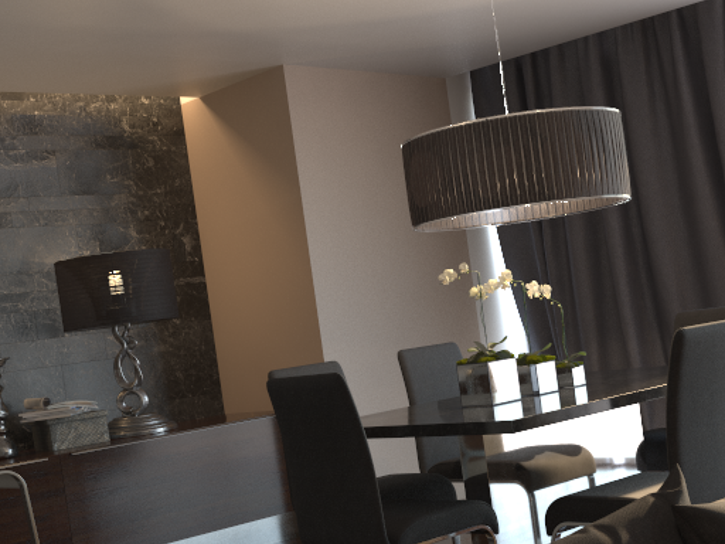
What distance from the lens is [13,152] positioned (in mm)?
6627

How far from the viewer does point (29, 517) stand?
3840 mm

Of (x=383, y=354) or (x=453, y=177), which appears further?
(x=383, y=354)

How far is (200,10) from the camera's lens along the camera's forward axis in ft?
17.7

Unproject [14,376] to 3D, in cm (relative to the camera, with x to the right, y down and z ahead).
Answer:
(-179, 54, 646)

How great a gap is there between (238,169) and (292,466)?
3325 mm

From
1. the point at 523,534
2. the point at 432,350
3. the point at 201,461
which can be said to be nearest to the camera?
the point at 523,534

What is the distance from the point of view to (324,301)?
21.8 feet

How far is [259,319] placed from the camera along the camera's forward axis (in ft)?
22.8

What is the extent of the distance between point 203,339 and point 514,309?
198 centimetres

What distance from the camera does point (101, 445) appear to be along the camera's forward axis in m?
6.01

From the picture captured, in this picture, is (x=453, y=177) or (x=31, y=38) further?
(x=31, y=38)

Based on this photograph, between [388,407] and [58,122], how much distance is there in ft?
7.71

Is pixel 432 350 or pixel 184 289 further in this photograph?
pixel 184 289

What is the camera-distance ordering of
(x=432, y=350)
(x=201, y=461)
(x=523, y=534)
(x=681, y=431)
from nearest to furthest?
(x=681, y=431), (x=523, y=534), (x=432, y=350), (x=201, y=461)

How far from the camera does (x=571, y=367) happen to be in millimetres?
4570

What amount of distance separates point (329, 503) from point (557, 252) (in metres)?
3.90

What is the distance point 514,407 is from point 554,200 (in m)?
0.70

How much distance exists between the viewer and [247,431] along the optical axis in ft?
21.4

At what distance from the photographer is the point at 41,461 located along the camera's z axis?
18.8ft

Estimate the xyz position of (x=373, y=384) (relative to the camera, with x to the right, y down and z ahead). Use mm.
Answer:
(60, 619, 6820)

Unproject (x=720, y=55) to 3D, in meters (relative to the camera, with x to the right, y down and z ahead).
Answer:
(1.89, -1.14, 6.61)

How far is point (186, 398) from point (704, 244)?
9.92 ft
